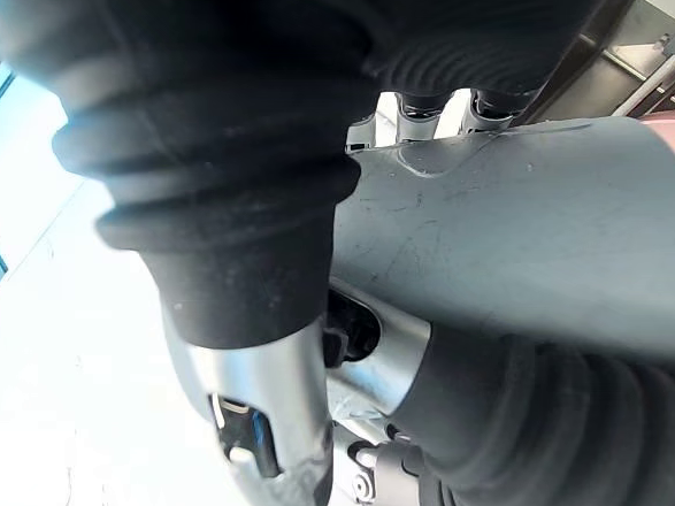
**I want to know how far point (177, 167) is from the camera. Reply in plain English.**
The distance from the camera to point (177, 167) is 48 mm.

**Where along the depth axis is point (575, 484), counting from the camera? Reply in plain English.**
The picture puts point (575, 484) at a depth of 65 mm.

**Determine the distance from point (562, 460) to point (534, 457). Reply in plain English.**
In the real scene, point (562, 460) and point (534, 457) are separated by 5 mm, point to point.

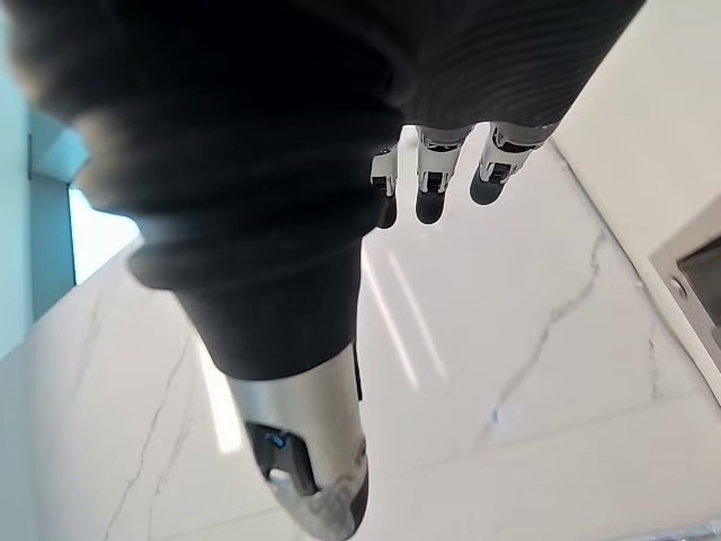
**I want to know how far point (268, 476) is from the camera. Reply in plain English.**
The distance from the camera to point (268, 476) is 67 mm.

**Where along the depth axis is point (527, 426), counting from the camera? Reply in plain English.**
The picture puts point (527, 426) at a depth of 456 mm.

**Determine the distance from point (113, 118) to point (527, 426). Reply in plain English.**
In the real scene, point (113, 118) and point (527, 426) are separated by 534 mm, point to point.

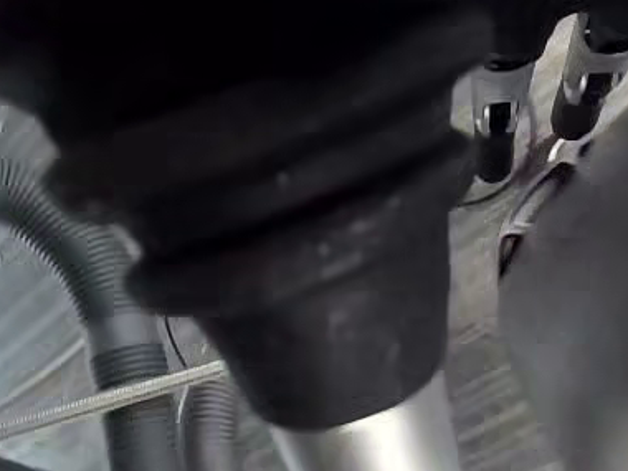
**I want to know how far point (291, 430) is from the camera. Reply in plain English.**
The distance from the camera to point (291, 430) is 61 mm.

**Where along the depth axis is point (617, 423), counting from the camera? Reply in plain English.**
The picture puts point (617, 423) at a depth of 112 mm.

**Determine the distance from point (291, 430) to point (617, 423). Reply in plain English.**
In the real scene, point (291, 430) and point (617, 423) are separated by 95 mm, point to point.

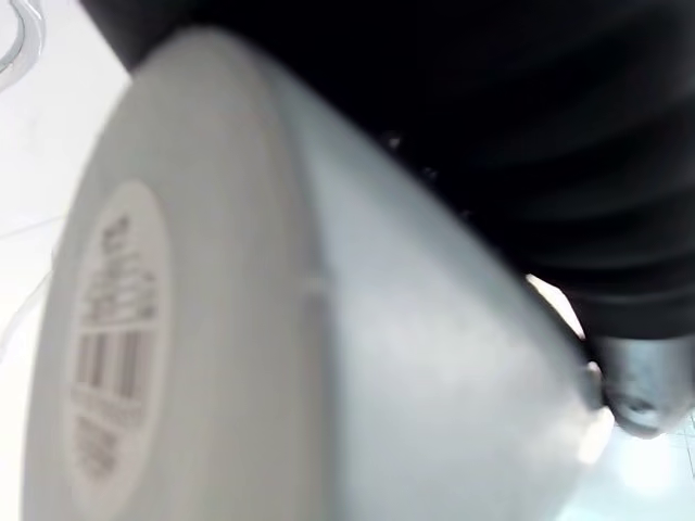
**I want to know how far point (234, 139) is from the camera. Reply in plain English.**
The distance from the camera to point (234, 139) is 46 mm.

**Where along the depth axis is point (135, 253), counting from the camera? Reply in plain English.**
The picture puts point (135, 253) at a depth of 64 mm.

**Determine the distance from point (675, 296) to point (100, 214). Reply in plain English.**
In the real scene, point (675, 296) and point (100, 214) are separated by 124 mm, point to point.

